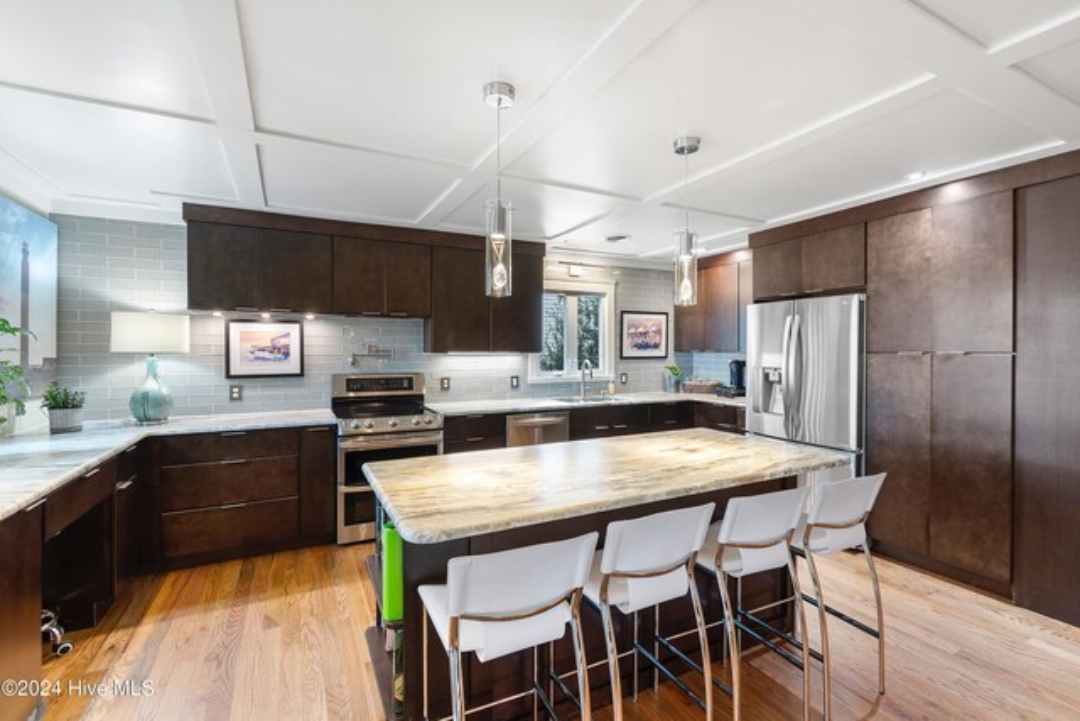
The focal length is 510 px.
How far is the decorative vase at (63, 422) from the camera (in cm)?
303.9
